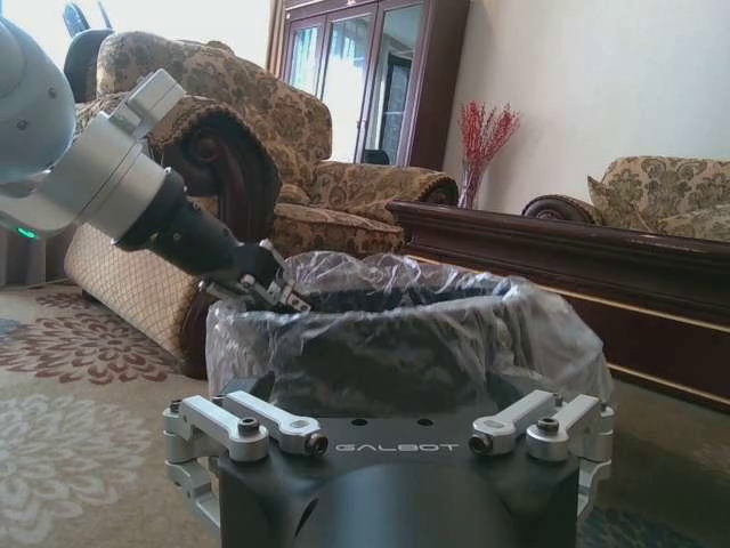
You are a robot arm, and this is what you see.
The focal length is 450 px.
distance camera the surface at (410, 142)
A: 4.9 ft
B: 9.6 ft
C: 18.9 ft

B

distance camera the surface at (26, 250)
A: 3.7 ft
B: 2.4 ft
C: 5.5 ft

C

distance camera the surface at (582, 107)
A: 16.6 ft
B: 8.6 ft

B

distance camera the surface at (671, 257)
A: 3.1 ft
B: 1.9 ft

B

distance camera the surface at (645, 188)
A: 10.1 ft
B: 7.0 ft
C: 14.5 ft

B

